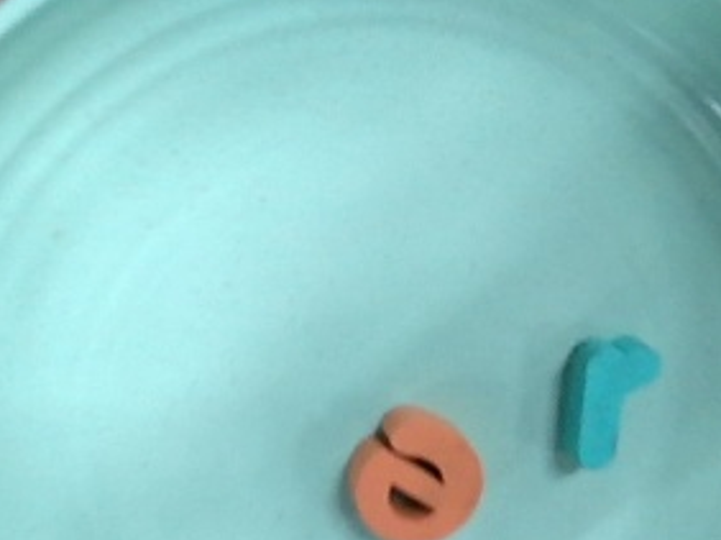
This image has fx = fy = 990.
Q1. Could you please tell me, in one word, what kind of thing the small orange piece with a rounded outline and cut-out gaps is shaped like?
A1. Letter

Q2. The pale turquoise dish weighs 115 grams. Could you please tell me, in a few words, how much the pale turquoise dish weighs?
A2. 115 grams

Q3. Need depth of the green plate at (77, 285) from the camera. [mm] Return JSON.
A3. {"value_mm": 178}

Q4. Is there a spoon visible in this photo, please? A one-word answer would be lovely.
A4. No

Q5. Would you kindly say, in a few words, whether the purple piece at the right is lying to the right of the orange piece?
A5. Yes, but it's blue, not purple

